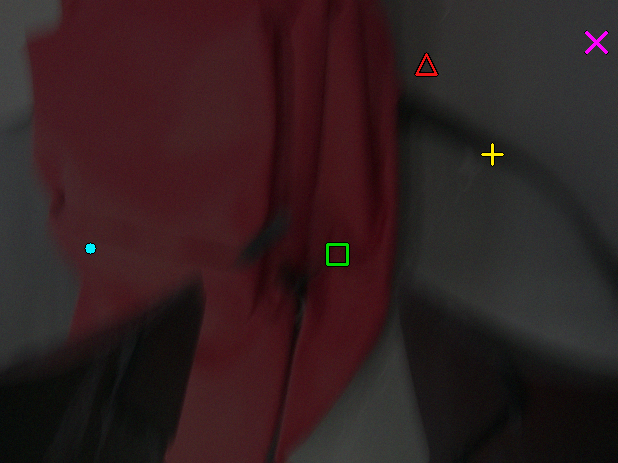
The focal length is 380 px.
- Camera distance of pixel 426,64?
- Approximately 25.8cm.
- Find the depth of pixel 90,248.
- Around 26.1cm.
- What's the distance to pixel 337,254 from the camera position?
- Its depth is about 25.7cm.
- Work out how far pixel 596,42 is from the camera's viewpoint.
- Roughly 20.9cm.
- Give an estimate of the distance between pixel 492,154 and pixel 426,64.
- Estimated: 7.9cm.
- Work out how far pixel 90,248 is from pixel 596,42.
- Just about 33.8cm.
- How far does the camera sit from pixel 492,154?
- Close to 23.6cm.
